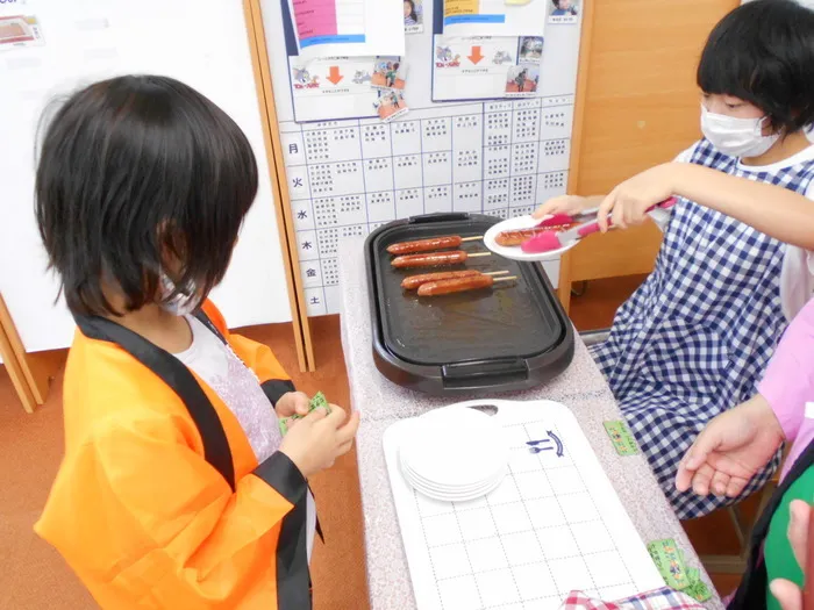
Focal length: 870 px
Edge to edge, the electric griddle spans 0.37 meters.
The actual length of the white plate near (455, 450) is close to 0.16 meters.
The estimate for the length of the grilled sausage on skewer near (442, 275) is 0.20 meters.
